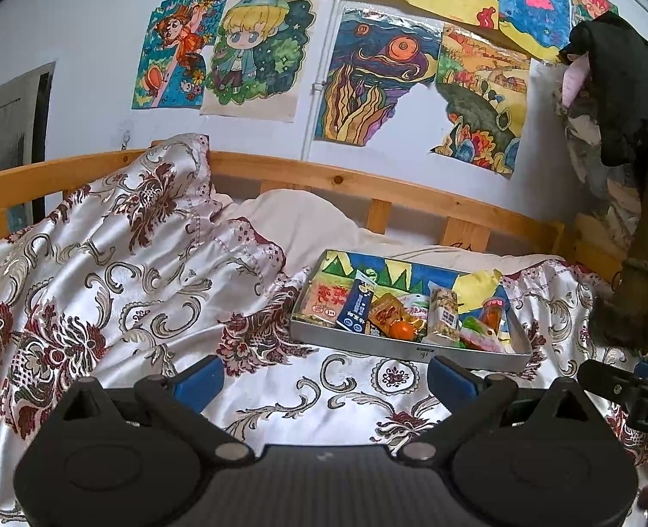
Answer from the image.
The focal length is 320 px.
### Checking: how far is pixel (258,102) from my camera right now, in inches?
That's 28.6 inches.

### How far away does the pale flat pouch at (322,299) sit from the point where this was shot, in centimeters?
Looks like 46.5 centimeters.

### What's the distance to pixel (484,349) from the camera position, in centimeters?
Depth: 39.8 centimeters.

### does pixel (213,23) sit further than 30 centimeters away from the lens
yes

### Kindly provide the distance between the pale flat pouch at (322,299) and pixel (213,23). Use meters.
Around 0.795 meters, point to point.

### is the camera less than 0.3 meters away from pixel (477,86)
no

